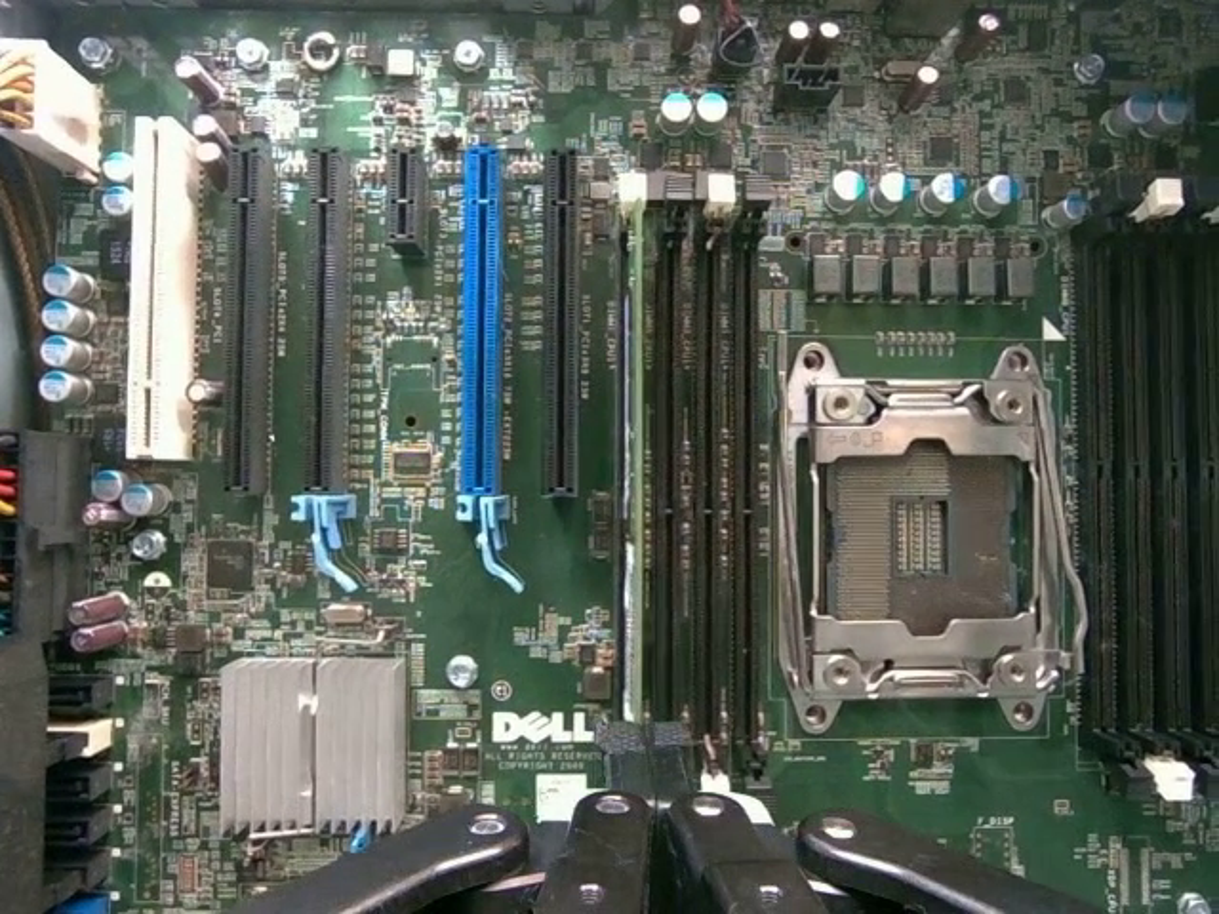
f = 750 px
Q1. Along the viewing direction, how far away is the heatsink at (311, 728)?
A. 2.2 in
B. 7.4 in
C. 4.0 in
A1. B

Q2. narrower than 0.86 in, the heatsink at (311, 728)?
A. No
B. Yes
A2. A

